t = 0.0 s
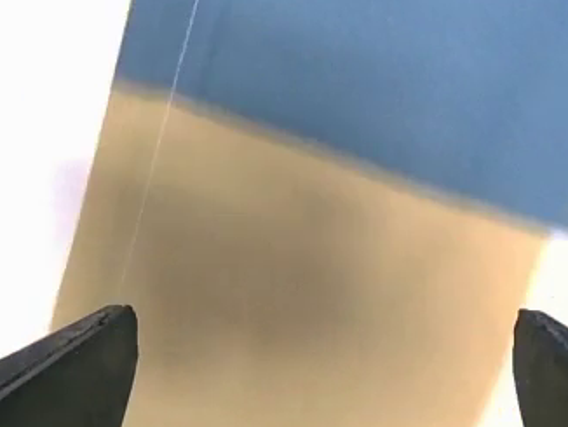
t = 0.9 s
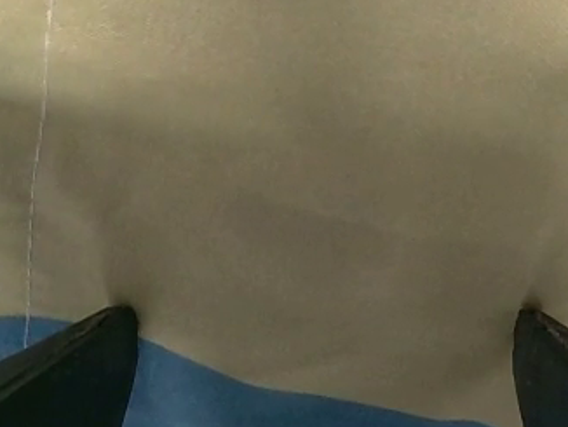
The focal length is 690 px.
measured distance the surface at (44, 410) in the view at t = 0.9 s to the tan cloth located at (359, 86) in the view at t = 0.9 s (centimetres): 7.3
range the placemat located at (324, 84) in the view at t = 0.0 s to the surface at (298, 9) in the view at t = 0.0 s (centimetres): 2.6
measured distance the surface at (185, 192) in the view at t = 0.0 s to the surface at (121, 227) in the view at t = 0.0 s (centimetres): 2.7
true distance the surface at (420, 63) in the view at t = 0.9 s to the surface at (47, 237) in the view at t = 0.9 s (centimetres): 8.1
